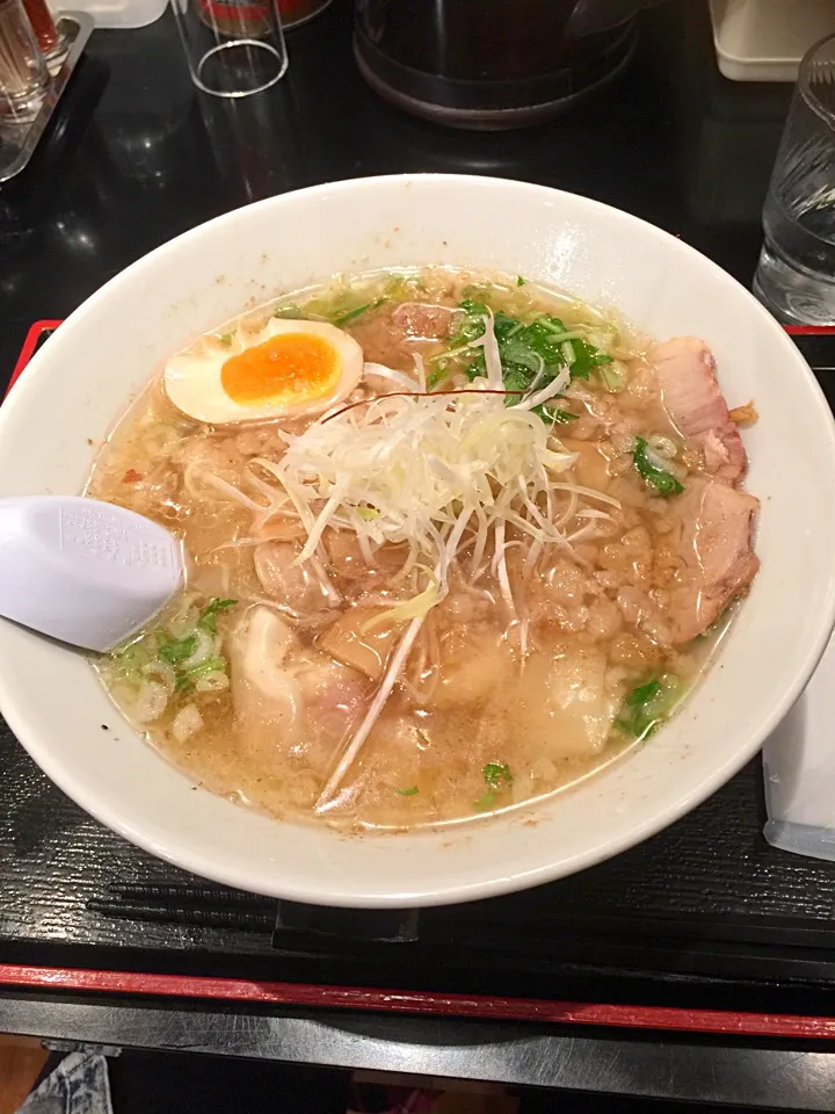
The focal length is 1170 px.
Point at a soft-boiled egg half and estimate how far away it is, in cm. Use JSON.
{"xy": [264, 373], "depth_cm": 33.3}
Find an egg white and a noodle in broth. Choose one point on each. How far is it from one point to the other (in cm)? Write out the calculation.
Egg white: at (224, 410), depth ≈ 33.2 cm
Noodle in broth: at (435, 556), depth ≈ 29.4 cm
Offset across the image ≈ 7.2 cm
Depth offset = 33.2 − 29.4 = 3.8 cm
Straight-line distance = √(offset across the image² + depth offset²) = √(7.2² + 3.8²) = 8.1 cm
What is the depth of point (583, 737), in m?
0.279
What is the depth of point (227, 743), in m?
0.283
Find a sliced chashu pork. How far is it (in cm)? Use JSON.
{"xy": [711, 555], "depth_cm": 29.2}
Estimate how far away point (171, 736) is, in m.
0.283
